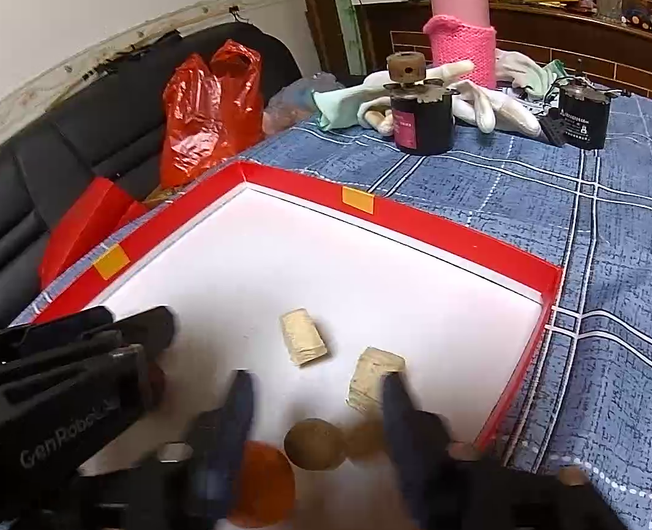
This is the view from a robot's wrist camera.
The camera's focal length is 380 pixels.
**Camera distance of the point at 578,329, in cm? Digits only.**
16.4

**What's the depth to the point at 79,457, in cm? Digits only.**
6.0

**Need the farther of the point at 311,127 and the point at 137,187 from the camera.**
point at 137,187

**what's the real distance the point at 311,127 to the point at 137,187
I need it in cm. Digits only.**
77.7

**I'd like to know the distance between the point at 142,140 and the point at 585,189. I need it in cm. Digits only.**
112.4

**The point at 77,96 is how far from the camera, in cm? Digits only.**
88.7

**Which one is less deep in the scene, the point at 585,189 or the point at 142,140?**
point at 585,189

**What is the distance between the point at 77,96 and the point at 578,329, measured point to point, in cm? Digits only.**
127.4

